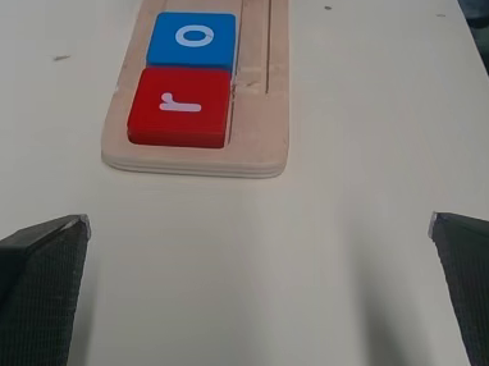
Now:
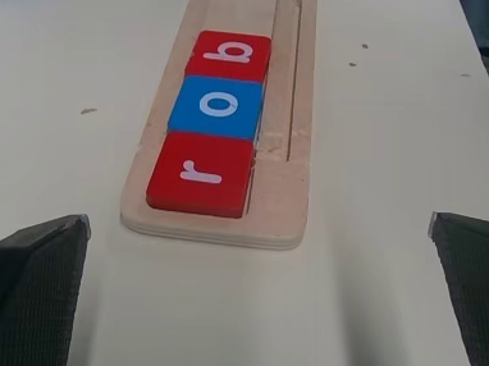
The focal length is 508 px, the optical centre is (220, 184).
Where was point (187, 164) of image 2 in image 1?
[166, 96]
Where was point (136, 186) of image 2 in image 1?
[115, 123]
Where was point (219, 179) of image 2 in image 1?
[199, 108]
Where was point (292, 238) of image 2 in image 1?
[275, 164]
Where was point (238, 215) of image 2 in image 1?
[220, 145]
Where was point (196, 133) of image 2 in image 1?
[173, 66]
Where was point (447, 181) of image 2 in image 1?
[429, 109]
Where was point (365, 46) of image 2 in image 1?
out of view
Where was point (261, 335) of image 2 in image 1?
[244, 259]
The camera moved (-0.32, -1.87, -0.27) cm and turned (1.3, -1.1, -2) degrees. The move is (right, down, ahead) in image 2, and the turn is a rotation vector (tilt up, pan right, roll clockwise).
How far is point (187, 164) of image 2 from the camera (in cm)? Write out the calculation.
Same point in image 1: (166, 96)
Lens distortion: small
With the camera's turn undone = (166, 96) rotated by (-1.3, 1.1, 2) degrees = (179, 106)
Shift in y = 106 − 164 = -58 px
Pixels from centre = 106 − 184 = -78 px
Depth = (focal length × move down − pixels from centre × move ahead) / shift = (508 × (-1.87) − (-78) × (-0.27)) / (-58) = (-949.96 − 21.06) / (-58) = -971.02 / (-58) = 16.7 cm
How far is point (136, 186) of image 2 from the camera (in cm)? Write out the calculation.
Same point in image 1: (115, 123)
Lens distortion: small
With the camera's turn undone = (115, 123) rotated by (-1.3, 1.1, 2) degrees = (127, 131)
Shift in y = 131 − 186 = -55 px
Pixels from centre = 131 − 184 = -53 px
Depth = (focal length × move down − pixels from centre × move ahead) / shift = (508 × (-1.87) − (-53) × (-0.27)) / (-55) = (-949.96 − 14.31) / (-55) = -964.27 / (-55) = 17.5 cm
